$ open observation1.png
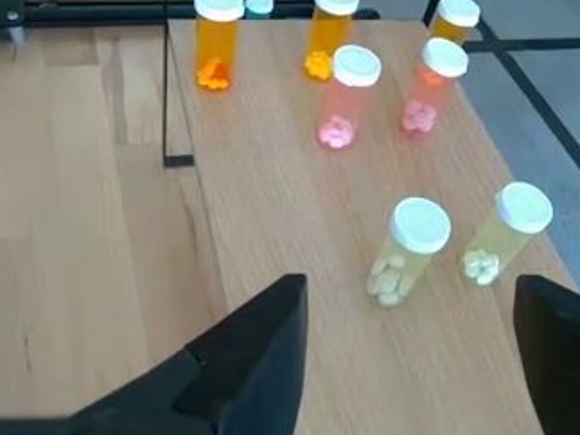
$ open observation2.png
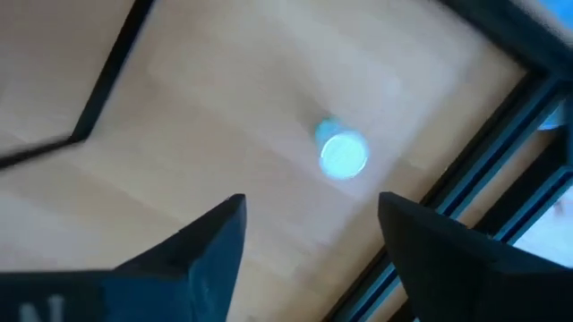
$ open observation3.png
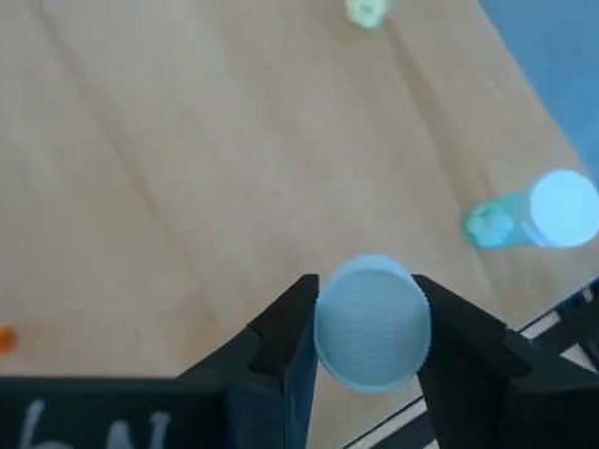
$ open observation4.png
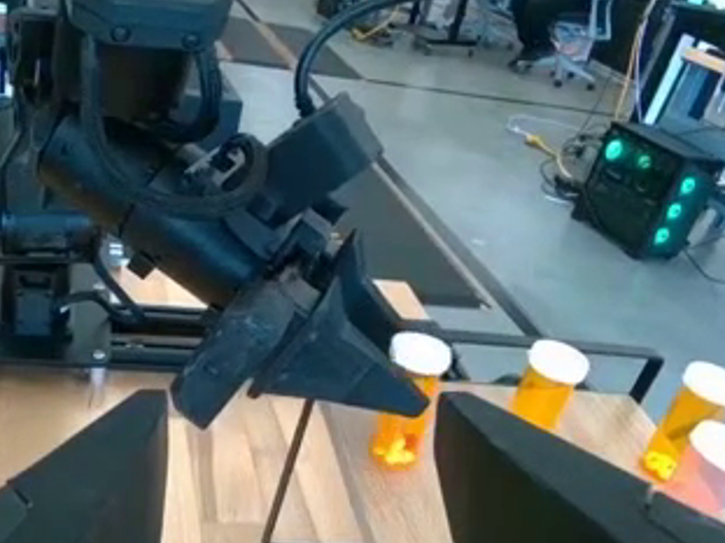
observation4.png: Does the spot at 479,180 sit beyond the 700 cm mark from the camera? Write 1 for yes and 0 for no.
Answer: 0
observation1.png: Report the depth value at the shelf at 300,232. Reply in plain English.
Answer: Somewhere near 31.4 cm.
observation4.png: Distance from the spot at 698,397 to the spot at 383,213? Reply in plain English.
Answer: Looks like 311.4 cm.
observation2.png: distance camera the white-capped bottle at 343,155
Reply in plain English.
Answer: Roughly 15.6 cm.
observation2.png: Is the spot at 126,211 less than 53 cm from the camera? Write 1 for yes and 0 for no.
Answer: 1
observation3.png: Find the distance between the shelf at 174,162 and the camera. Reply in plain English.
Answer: I'd say 19.0 cm.
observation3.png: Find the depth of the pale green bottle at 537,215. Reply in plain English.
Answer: 13.3 cm from the camera.
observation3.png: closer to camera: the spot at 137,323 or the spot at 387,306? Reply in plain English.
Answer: It looks like the spot at 387,306 is nearer.
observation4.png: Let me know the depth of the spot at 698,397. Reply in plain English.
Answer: Around 39.1 cm.
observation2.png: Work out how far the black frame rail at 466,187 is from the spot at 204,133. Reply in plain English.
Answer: Somewhere around 20.1 cm.
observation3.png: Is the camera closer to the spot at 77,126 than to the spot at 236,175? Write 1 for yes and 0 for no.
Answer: 0
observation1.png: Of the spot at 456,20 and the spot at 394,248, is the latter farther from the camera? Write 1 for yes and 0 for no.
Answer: 0
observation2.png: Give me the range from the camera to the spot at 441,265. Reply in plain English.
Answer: Approximately 6.8 cm.
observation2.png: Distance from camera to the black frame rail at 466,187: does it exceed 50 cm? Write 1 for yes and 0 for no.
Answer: 0
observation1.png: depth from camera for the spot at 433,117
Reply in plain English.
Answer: Looks like 37.2 cm.
